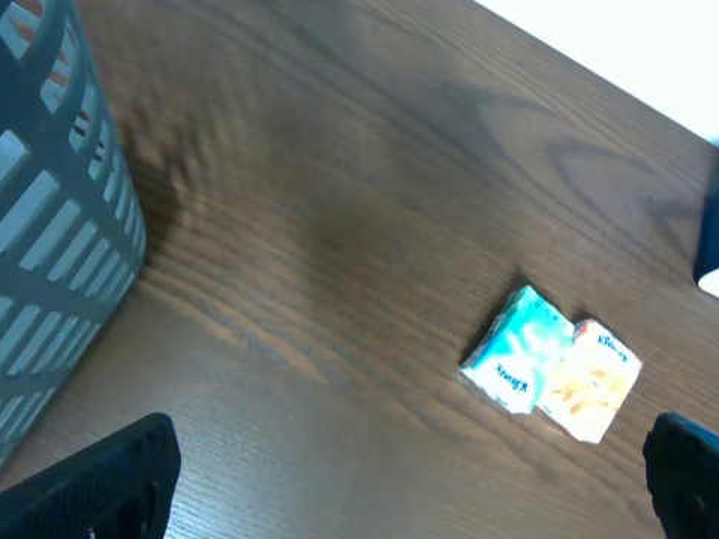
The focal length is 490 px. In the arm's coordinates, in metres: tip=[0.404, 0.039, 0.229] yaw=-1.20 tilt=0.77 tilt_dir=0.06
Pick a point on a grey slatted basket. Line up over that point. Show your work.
Grey slatted basket: pixel (33, 222)
Where the gripper would land: (300, 414)
Gap right in the picture ≈ -0.116 m
Gap up in the picture ≈ 0.073 m
Picture right, in the arm's axes = (cos(yaw), sin(yaw)) = (cos(-1.20), sin(-1.20)) = (0.362, -0.932)
Picture up, in the arm's axes = (-sin(yaw), cos(yaw)) = (0.932, 0.362)
Move = gap right × picture right + gap up × picture up = -0.116 × (0.362, -0.932) + 0.073 × (0.932, 0.362) = (0.026, 0.135) m
New position = tip + move = (0.404, 0.039) + (0.026, 0.135) = (0.430, 0.174) m
Distance to move = √(0.026² + 0.135²) = 0.137 m
Lined up to begin with (within 0.02 m)? 0.137 ≥ 0.02, so no
